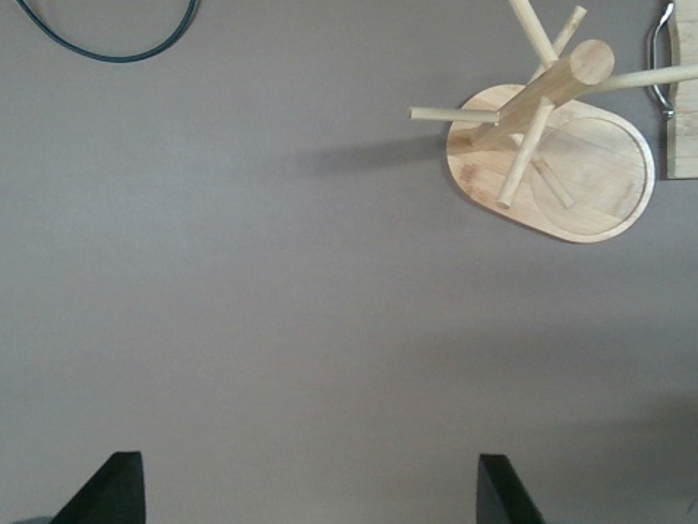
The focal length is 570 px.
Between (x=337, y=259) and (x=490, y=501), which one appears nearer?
(x=490, y=501)

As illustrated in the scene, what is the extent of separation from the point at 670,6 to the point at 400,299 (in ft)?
1.32

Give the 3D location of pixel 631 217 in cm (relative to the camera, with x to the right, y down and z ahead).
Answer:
(29.5, -4.6, 59.2)

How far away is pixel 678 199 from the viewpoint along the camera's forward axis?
23.55 inches

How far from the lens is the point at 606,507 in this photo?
0.62m

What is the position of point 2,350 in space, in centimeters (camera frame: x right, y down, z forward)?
(-38.7, 9.9, 62.4)

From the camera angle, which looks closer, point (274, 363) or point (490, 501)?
point (490, 501)

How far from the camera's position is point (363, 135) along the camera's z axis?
601mm

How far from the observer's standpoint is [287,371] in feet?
2.03

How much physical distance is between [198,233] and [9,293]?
22.3 centimetres

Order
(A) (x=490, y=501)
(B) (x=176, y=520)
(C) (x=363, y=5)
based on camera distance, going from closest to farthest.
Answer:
(A) (x=490, y=501) < (C) (x=363, y=5) < (B) (x=176, y=520)

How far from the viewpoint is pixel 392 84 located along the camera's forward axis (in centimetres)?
59.7

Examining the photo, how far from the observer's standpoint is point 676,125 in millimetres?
577

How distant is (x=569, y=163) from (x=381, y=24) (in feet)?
0.80

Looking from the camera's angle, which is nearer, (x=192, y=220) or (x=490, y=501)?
(x=490, y=501)

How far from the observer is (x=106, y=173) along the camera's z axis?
0.61 m

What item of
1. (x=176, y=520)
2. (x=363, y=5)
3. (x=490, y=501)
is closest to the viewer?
(x=490, y=501)

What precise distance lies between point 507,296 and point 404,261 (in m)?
0.12

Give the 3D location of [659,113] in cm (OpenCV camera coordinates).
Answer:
(32.4, -15.5, 59.2)

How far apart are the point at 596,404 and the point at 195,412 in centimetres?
44.0

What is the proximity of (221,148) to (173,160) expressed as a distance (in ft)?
0.18

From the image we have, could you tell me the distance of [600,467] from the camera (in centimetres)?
61.8

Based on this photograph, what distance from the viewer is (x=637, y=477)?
618mm
